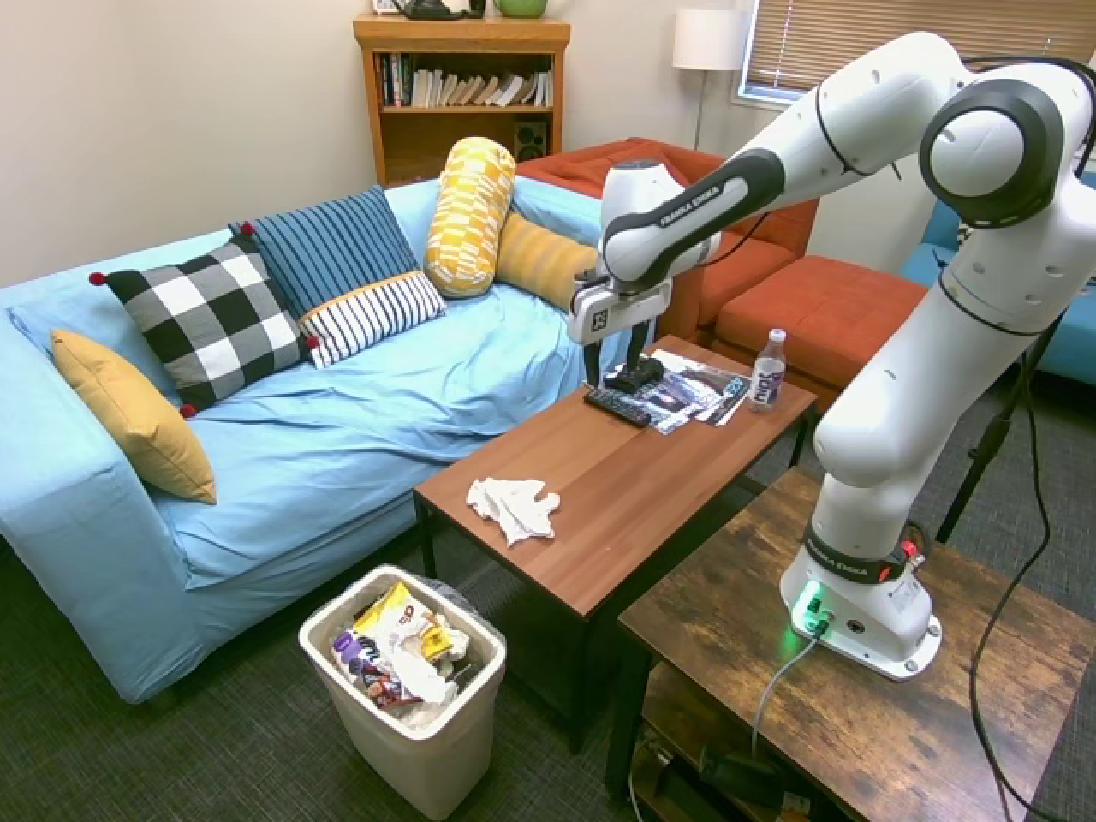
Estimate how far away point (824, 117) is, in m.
0.684
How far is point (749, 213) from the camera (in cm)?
75.5
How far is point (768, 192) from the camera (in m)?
0.729
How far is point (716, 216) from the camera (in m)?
0.767
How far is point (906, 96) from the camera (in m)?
0.633
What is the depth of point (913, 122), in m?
0.649
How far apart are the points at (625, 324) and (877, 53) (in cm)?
50.3
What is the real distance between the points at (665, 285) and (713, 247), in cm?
16.8
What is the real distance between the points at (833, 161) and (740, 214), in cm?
10.4
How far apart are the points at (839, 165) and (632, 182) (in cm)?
28.5
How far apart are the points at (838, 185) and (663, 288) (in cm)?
37.5
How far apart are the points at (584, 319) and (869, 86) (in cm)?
46.4
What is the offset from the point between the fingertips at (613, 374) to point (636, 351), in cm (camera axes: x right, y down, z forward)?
3.7, -3.7, -0.4
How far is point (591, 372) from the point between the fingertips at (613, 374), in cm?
5.7
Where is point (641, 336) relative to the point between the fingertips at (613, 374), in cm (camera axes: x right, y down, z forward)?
4.3, -6.1, -1.8
